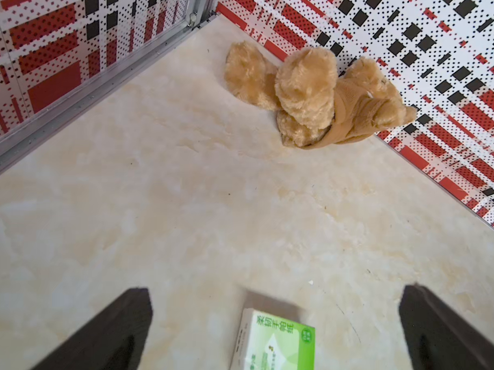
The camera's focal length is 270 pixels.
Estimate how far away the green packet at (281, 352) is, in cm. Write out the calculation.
Physical span ~ 7.8 cm
Edge pixels: (236, 343), (314, 360)
Span in the image = sqrt((314 - 236)**2 + (360 - 343)**2) = 80 px
Depth = focal length * physical span / span in the image = 270 * 7.8 / 80 = 26.3 cm
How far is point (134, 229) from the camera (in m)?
0.28
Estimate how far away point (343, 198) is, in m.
0.43
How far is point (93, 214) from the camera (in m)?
0.27
